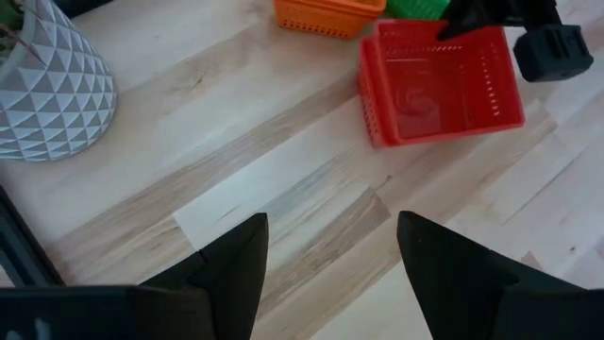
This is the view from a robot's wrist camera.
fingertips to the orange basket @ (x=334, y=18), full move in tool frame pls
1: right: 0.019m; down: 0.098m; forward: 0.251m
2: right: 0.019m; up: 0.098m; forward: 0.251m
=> 2
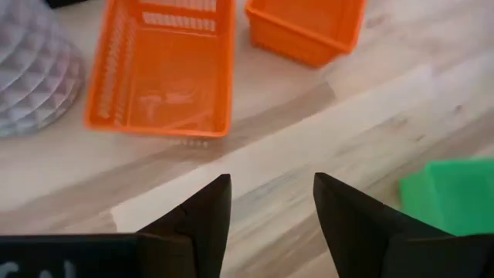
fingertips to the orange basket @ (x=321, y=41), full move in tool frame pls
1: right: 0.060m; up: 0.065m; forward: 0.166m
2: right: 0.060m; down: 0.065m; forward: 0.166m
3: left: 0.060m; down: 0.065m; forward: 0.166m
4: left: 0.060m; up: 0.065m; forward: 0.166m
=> 1
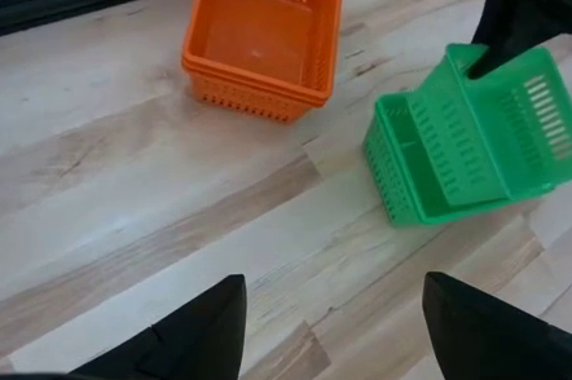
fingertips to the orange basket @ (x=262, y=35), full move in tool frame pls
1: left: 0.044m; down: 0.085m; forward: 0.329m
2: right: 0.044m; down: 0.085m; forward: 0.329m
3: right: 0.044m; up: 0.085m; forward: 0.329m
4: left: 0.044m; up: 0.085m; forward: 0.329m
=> 4
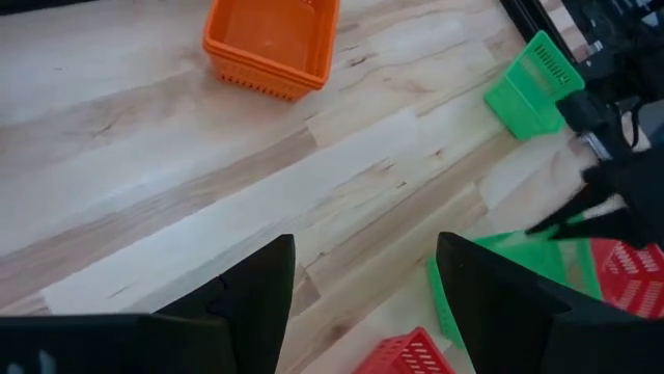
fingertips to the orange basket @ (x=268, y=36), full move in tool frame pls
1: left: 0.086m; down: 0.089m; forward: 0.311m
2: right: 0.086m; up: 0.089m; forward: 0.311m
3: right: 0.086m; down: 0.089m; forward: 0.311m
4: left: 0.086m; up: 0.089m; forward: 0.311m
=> 4
